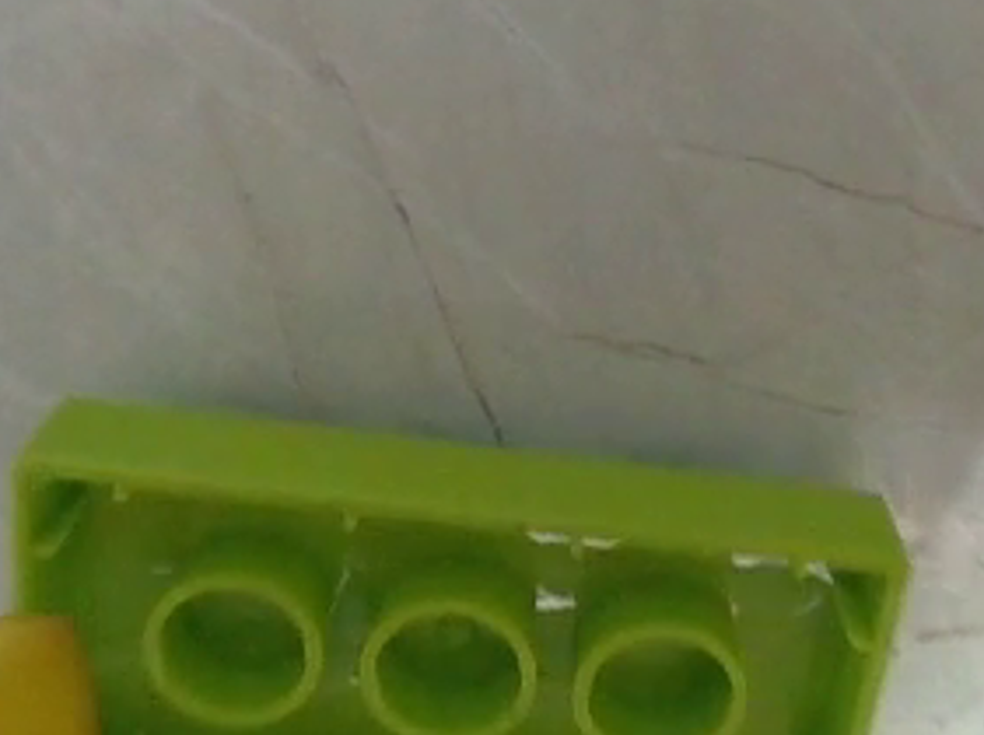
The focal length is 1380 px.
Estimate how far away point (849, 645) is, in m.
0.103
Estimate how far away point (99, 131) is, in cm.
10.2
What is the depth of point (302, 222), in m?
0.104
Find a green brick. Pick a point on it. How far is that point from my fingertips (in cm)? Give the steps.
Where the fingertips would meet: pixel (625, 692), depth ≈ 9.3 cm
Green brick: pixel (390, 642), depth ≈ 10.4 cm
Ahead = object depth − fingertip depth = 10.4 − 9.3 = 1.1 cm
Right of the fingertips ≈ -1.8 cm
Down from the fingertips ≈ 0.0 cm
Total distance = √(ahead² + right² + down²) = √(1.1² + (-1.8)² + 0.0²) = 2.1 cm
